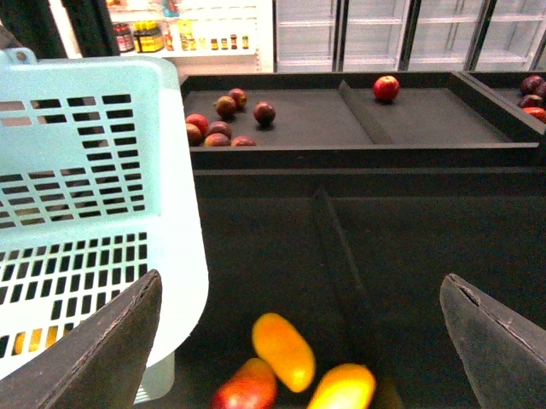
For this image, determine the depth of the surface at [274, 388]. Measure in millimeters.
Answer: 442 millimeters
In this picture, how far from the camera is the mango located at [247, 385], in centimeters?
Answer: 41.9 centimeters
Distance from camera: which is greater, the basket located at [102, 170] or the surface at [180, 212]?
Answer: the basket located at [102, 170]
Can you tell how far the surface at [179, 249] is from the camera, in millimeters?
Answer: 177 millimeters
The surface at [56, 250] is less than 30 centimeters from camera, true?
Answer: no
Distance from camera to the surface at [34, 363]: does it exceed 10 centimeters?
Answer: no
